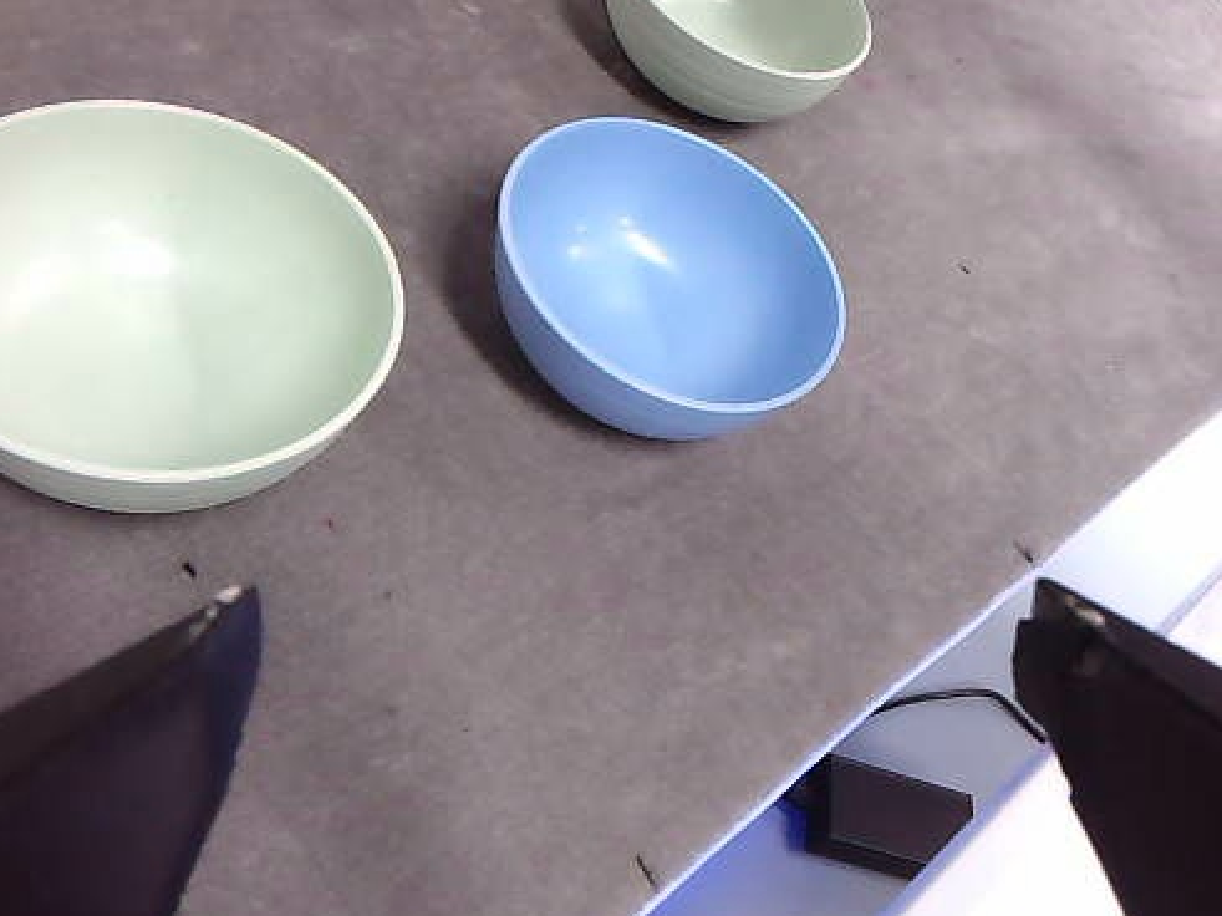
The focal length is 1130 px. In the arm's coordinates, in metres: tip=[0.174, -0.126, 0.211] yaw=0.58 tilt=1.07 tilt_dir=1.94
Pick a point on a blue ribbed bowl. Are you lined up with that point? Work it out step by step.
Blue ribbed bowl: at (668, 275)
Going straight down, the gripper lands: below the picture
Offset right in the picture ~ 0.087 m
Offset up in the picture ~ 0.275 m
Picture right, in the arm's axes = (cos(yaw), sin(yaw)) = (cos(0.58), sin(0.58)) = (0.836, 0.548)
Picture up, in the arm's axes = (-sin(yaw), cos(yaw)) = (-0.548, 0.836)
Move = offset right * picture right + offset up * picture up = 0.087 * (0.836, 0.548) + 0.275 * (-0.548, 0.836) = (-0.078, 0.278) m
Goal = tip + move = (0.174, -0.126) + (-0.078, 0.278) = (0.096, 0.152) m
Distance to move = sqrt((-0.078)**2 + 0.278**2) = 0.289 m
Lined up (within 0.02 m)? 0.289 >= 0.02, so no
